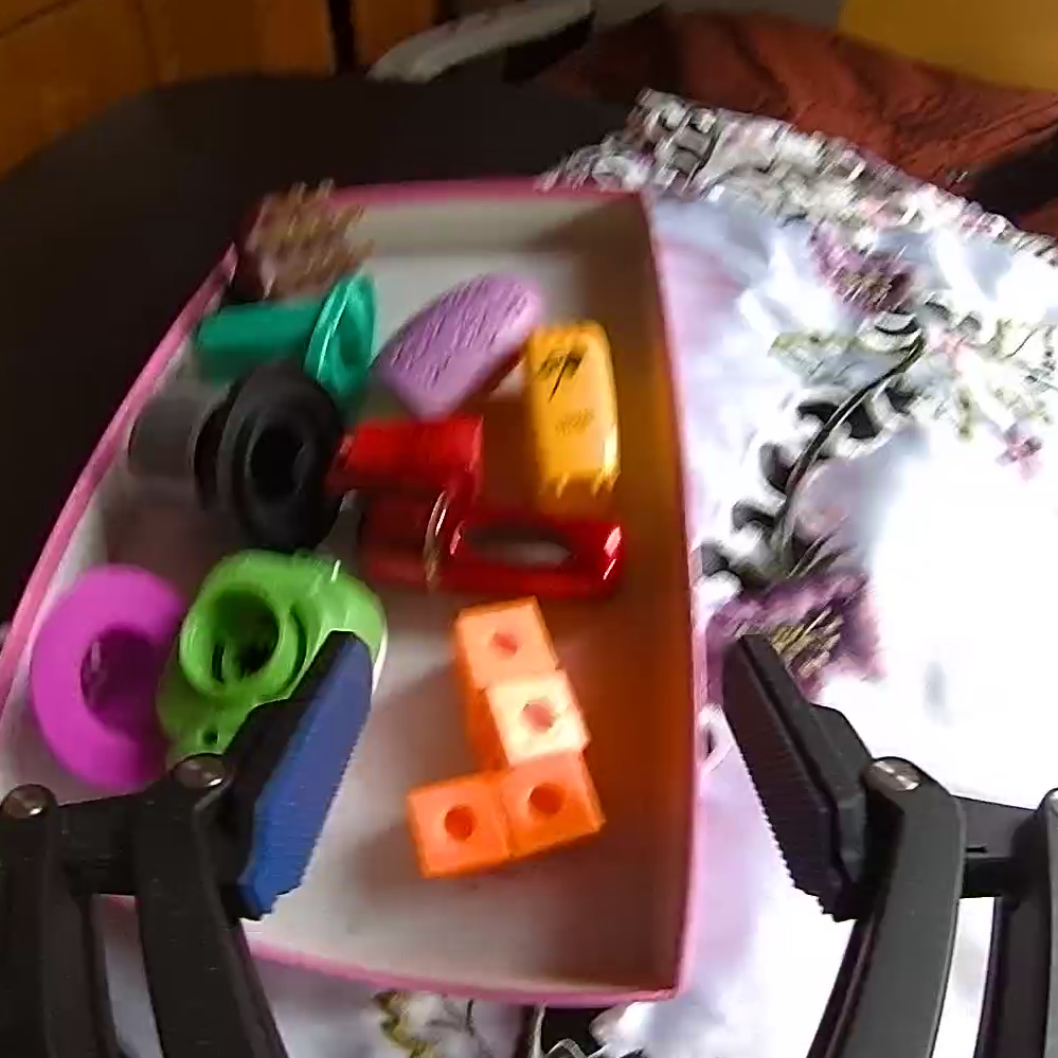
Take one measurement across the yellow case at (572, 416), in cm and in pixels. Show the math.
True size ≈ 2.5 cm
Endpoints: (529, 421), (615, 413)
Size in the image = √((615 − 529)² + (421 − 413)²) = 86 px
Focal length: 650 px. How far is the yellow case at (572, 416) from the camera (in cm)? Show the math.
Depth = focal length × true size / size in the image = 650 × 2.5 / 86 = 18.9 cm
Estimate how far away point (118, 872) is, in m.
0.06
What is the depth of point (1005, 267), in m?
0.31
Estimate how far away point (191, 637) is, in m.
0.13
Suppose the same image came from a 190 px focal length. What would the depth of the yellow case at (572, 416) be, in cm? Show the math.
Depth = focal length × true size / size in the image = 190 × 2.5 / 86 = 5.5 cm
